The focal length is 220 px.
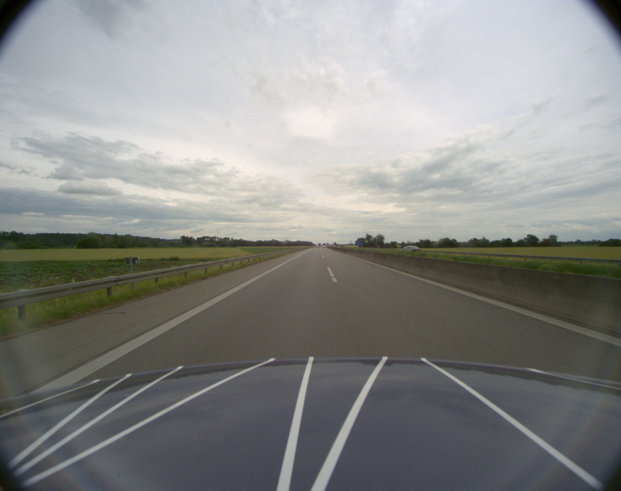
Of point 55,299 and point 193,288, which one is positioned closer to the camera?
point 55,299

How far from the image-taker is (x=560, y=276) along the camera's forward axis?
16.4 feet

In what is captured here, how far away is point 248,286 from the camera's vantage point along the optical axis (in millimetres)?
9283

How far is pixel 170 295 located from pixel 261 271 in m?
6.88

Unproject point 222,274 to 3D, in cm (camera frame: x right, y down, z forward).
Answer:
(-534, 161, 1310)

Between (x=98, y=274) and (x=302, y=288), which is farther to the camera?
(x=98, y=274)

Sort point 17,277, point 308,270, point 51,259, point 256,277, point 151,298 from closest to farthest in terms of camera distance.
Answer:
point 151,298 < point 256,277 < point 308,270 < point 17,277 < point 51,259

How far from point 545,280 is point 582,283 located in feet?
2.09

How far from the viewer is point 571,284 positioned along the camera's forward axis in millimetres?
4254

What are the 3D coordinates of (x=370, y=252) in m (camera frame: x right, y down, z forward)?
(5.48, 0.44, 20.29)

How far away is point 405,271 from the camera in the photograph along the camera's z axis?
1160cm

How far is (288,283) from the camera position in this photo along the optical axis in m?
9.58

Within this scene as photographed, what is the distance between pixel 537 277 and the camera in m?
5.15

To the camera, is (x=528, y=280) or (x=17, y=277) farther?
(x=17, y=277)

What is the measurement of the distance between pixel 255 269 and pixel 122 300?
943cm

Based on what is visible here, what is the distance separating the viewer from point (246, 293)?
7.90 meters

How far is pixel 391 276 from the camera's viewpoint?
10.8 meters

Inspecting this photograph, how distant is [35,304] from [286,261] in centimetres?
1738

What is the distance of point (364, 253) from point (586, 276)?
18310mm

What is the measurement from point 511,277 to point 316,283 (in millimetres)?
6240

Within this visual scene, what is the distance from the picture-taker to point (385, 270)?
1322cm

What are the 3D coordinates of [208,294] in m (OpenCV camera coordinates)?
(-3.73, 1.67, 7.90)

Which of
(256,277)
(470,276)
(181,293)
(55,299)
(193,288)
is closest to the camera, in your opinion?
(55,299)
